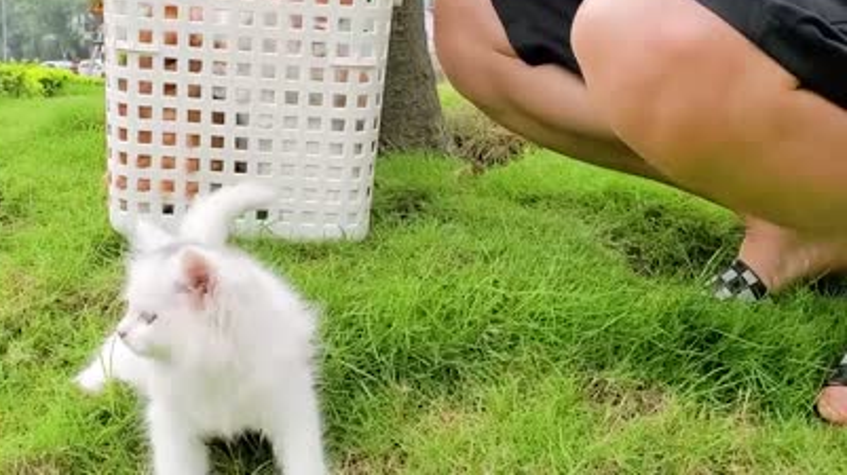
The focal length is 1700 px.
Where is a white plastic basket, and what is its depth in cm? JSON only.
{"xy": [246, 83], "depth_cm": 211.5}
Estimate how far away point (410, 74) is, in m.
2.743
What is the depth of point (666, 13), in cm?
175.3
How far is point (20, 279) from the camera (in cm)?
208.8
